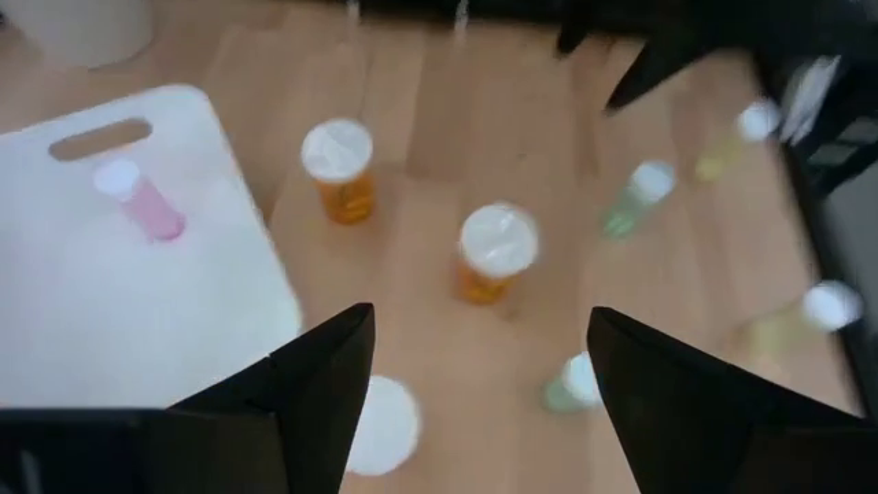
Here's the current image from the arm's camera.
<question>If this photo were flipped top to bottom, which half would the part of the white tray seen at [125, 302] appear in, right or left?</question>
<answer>left</answer>
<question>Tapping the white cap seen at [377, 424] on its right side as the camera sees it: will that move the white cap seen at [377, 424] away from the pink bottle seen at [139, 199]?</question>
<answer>no</answer>
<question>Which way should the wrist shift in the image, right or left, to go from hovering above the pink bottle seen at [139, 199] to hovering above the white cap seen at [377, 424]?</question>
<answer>right</answer>
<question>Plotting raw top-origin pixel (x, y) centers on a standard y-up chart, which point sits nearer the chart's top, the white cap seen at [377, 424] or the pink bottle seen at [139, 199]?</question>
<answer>the white cap</answer>
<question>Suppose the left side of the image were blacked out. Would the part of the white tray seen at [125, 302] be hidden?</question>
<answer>yes</answer>
